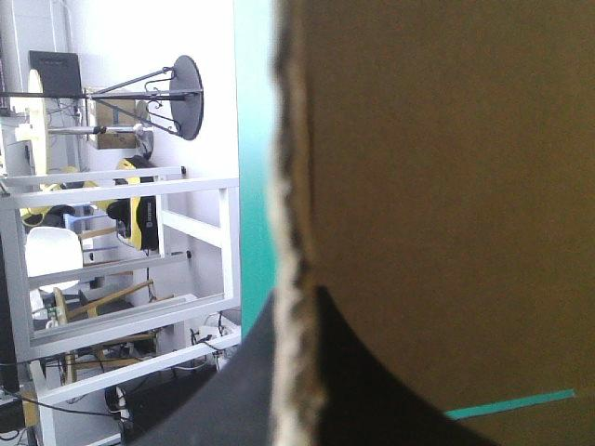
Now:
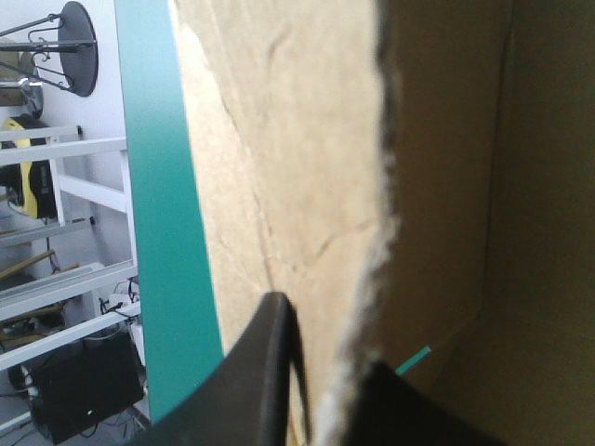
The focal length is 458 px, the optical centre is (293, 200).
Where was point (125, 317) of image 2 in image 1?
[214, 349]
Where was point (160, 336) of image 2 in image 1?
hidden
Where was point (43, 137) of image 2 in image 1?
[151, 176]
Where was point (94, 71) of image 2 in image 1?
[199, 117]
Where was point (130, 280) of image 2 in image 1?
[220, 313]
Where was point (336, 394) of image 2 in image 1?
on the gripper
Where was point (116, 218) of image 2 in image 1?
[211, 253]
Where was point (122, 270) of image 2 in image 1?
[213, 303]
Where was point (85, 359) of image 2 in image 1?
[174, 388]
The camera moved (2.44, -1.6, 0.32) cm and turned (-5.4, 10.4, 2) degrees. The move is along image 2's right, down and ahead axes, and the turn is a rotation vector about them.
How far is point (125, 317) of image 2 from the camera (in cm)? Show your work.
Match in image 1: (214, 349)
Lens distortion: small
Corrected for the turn = (214, 349) rotated by (5.4, -10.4, -2) degrees = (133, 313)
Shift in x = 133 − 125 = 8 px, too small to triangulate
Depth ≈ 198.7 cm
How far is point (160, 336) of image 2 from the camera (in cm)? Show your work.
Match in image 1: hidden, so can't triangulate
Depth ≈ 55.2 cm
